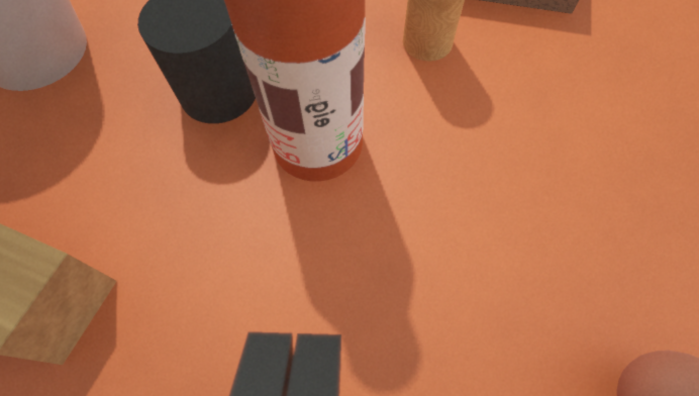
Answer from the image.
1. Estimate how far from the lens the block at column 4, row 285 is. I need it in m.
0.174
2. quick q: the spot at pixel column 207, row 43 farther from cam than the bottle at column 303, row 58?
yes
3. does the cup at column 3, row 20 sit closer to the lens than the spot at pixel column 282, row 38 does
no
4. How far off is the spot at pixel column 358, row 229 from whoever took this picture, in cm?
22.7
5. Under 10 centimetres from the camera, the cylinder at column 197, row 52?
no
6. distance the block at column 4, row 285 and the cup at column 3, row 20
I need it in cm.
13.5
